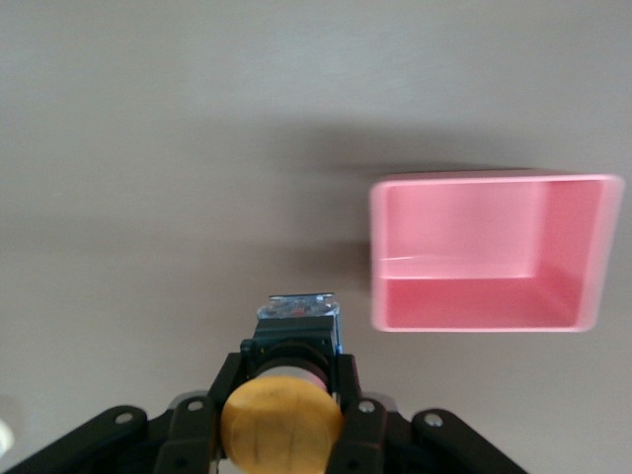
Guess how far the yellow button @ (281, 423) is from the lens. I need it in meters. Round it.
0.11
I'd like the distance from the camera to pixel (241, 98). I need it in meters. Round it.
0.30
Can you tell me which is farther away, pixel (598, 209) or pixel (452, 349)?
pixel (452, 349)
Compute the norm of the vector from the yellow button @ (281, 423) to pixel (452, 349). I need it in meters. Round it.
0.28
